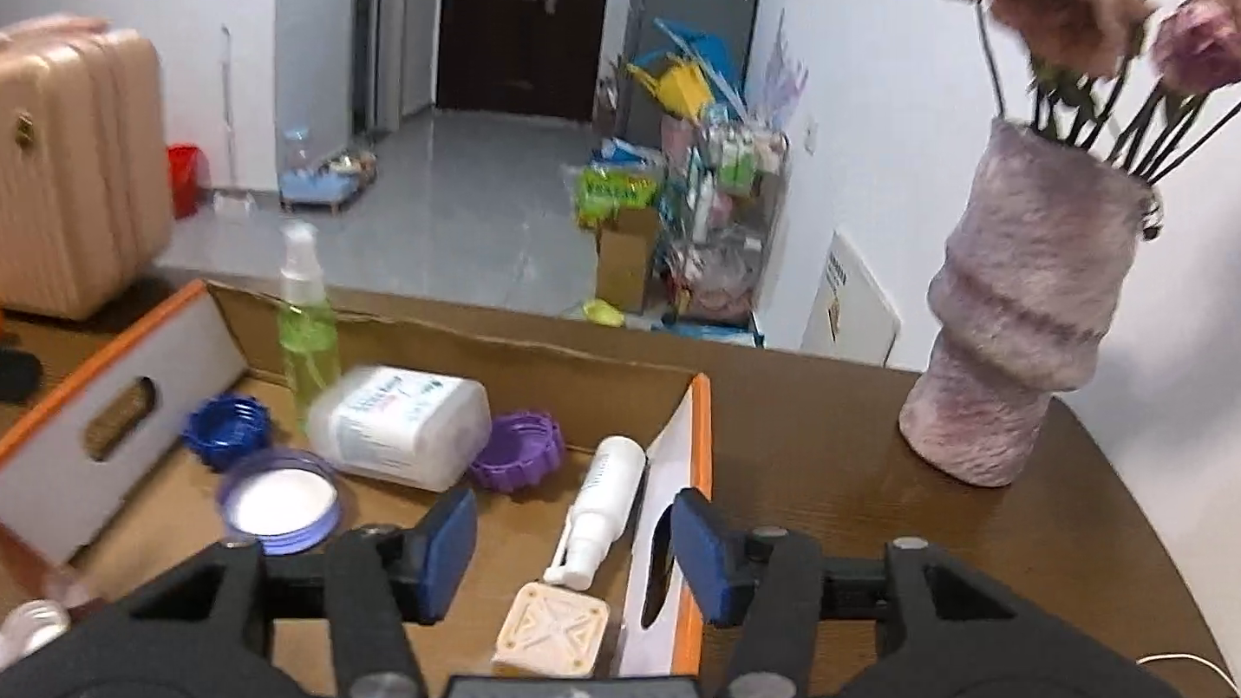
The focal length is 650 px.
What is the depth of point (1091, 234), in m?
0.280
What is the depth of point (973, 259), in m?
0.350
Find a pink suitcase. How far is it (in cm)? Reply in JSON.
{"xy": [36, 175], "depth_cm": 35.6}
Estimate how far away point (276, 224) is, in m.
2.561
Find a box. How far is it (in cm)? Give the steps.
Pixel: (629, 234)
Opposite edges: (597, 251), (651, 262)
Size in pixels = √((651 - 597)² + (262 - 251)²) = 55 px
Physical size ≈ 17.8 cm
Distance = focal length · physical size / size in pixels = 650 · 17.8 / 55 = 210.4 cm
